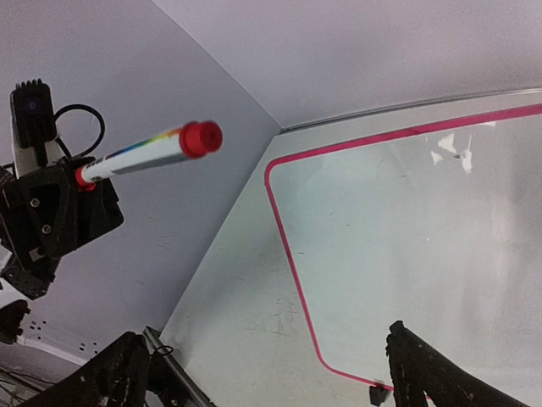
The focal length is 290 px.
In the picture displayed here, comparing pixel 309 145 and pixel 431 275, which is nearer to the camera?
pixel 431 275

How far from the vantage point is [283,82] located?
773 mm

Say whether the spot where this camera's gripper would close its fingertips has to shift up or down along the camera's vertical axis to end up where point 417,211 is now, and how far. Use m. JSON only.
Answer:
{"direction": "up", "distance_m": 0.046}

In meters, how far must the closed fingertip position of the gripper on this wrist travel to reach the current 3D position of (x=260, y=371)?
0.42

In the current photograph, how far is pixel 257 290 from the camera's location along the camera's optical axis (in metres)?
0.57

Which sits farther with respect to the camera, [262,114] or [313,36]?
[262,114]

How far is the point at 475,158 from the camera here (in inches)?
5.98

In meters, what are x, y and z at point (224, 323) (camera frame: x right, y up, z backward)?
(-0.084, -0.249, -0.574)

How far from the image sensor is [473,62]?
41.4cm

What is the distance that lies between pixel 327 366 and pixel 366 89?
0.60 metres

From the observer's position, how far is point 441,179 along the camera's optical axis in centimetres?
17.4

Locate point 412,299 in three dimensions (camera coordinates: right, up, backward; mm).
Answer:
(126, -81, -219)

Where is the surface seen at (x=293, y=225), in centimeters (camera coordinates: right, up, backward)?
(2.8, -2.1, -28.8)

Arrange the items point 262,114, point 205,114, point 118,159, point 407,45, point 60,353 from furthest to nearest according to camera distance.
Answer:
point 262,114 > point 205,114 > point 407,45 > point 60,353 > point 118,159

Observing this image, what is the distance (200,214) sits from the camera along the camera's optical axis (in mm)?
821

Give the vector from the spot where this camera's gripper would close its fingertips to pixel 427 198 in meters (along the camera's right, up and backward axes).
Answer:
(0.113, 0.055, -0.092)

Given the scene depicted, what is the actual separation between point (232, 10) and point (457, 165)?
0.67m

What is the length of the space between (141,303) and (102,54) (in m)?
0.67

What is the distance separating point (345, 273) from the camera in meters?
0.26

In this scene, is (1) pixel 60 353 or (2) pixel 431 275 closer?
(2) pixel 431 275

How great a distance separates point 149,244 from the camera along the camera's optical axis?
72.8 cm

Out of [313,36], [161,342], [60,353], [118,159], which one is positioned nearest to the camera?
[118,159]

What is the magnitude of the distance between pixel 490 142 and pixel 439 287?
11.8 cm

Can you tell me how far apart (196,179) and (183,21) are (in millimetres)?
474

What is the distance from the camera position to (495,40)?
347 mm

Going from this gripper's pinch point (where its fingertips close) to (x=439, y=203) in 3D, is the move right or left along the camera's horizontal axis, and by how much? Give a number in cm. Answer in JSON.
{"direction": "right", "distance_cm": 12.0}

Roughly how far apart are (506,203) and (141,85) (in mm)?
804
